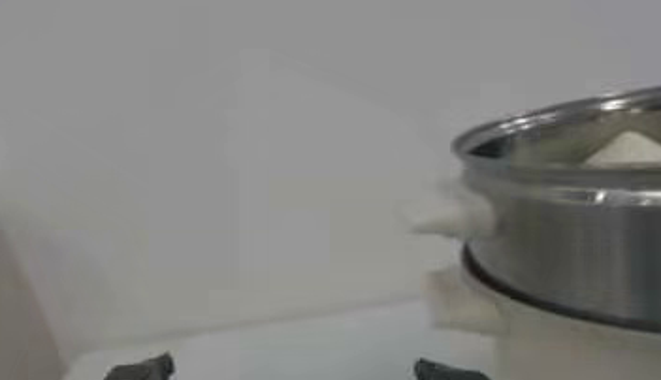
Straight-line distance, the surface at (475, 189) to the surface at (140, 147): 45 cm.
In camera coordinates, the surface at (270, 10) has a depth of 67 cm.
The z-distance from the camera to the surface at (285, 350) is 65 cm.
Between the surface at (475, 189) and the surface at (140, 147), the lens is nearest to the surface at (475, 189).
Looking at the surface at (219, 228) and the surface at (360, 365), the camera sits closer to the surface at (360, 365).
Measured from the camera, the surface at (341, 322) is 69 cm away.
